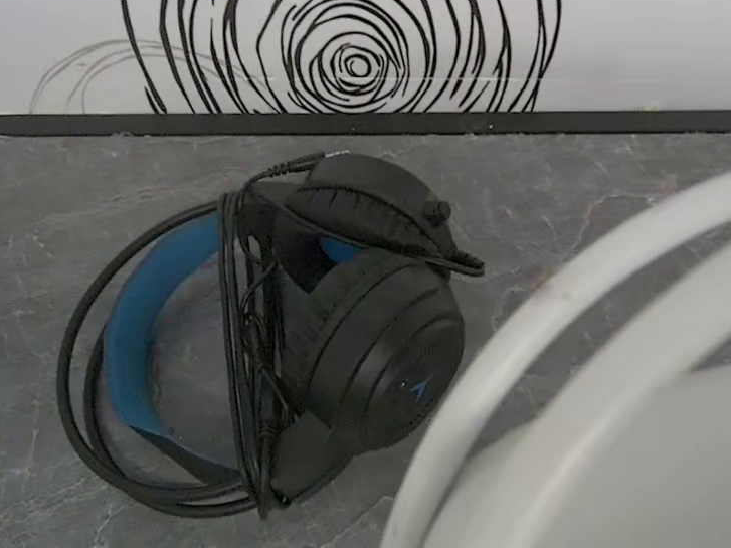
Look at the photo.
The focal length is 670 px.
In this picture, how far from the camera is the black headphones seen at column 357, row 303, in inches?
12.4in
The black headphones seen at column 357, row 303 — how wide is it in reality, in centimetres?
24.0cm
